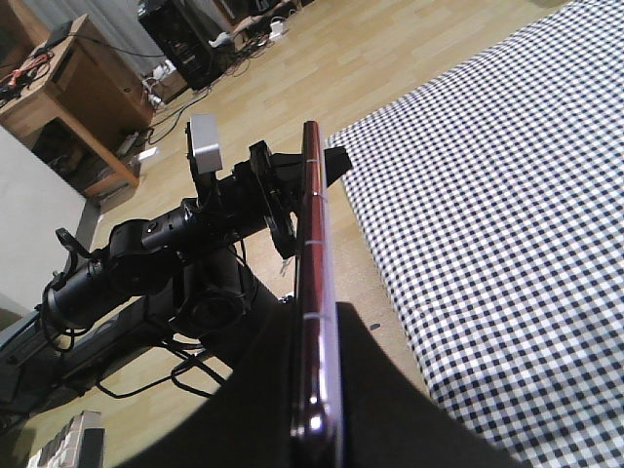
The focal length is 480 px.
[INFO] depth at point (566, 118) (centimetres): 97.7
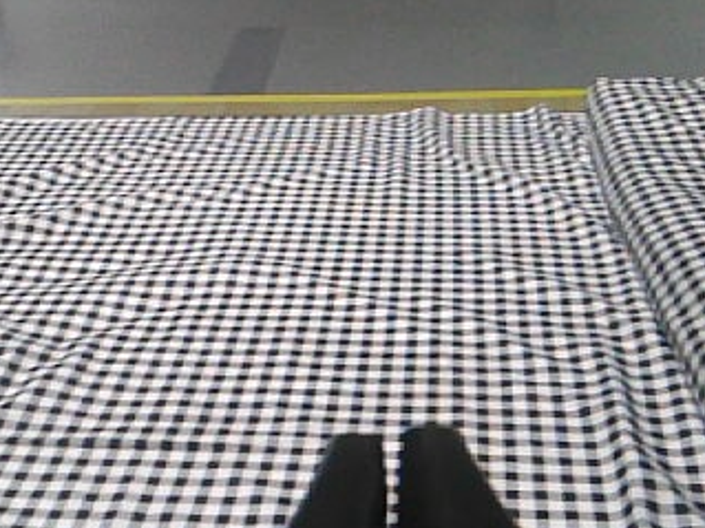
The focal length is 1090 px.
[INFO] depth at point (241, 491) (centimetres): 81.3
